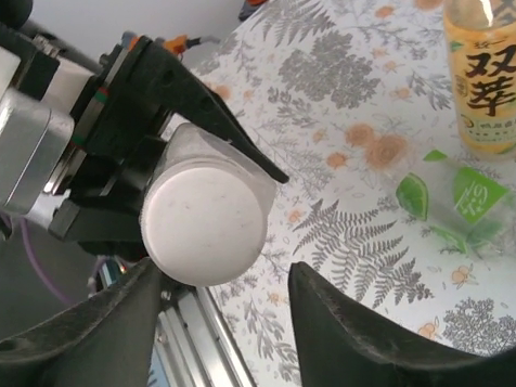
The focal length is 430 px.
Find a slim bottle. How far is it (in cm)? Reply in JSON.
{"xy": [498, 8], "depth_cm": 26.8}
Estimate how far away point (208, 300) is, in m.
0.50
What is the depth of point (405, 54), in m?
0.51
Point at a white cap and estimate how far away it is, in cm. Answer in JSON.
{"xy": [203, 220], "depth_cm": 13.1}
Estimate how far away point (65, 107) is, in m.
0.20
